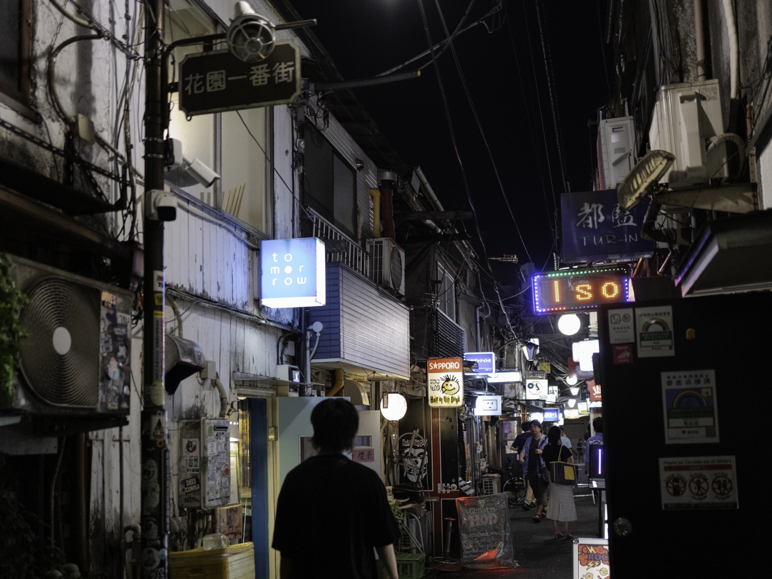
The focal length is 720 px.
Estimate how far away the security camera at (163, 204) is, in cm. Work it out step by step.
Edges: (167, 187), (167, 221)
Physical size ~ 25.8 cm
Size in the image = 221 - 187 = 34 px
Distance = focal length * physical size / size in the image = 720 * 25.8 / 34 = 546.4 cm
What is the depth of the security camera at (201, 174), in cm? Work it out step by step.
Edges: (183, 158), (214, 182)
Physical size ~ 39.0 cm
Size in the image = sqrt((214 - 183)**2 + (182 - 158)**2) = 39 px
Distance = focal length * physical size / size in the image = 720 * 39.0 / 39 = 720.0 cm
